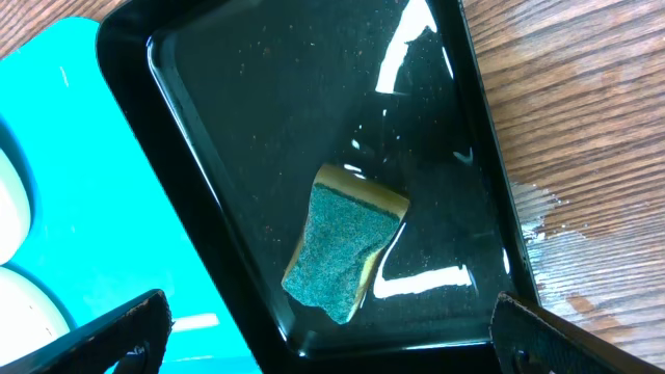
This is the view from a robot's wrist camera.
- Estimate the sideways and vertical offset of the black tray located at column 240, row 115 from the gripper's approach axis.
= 0.058 meters left and 0.022 meters up
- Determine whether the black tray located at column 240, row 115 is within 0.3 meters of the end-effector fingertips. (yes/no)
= Yes
